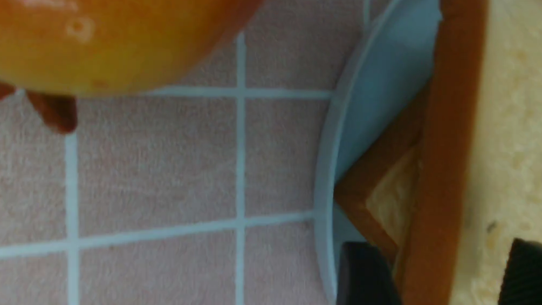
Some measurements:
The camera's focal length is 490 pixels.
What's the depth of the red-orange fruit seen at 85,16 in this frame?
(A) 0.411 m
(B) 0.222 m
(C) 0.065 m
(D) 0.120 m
C
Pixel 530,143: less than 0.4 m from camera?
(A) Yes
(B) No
A
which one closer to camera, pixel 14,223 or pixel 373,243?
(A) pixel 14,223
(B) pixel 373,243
A
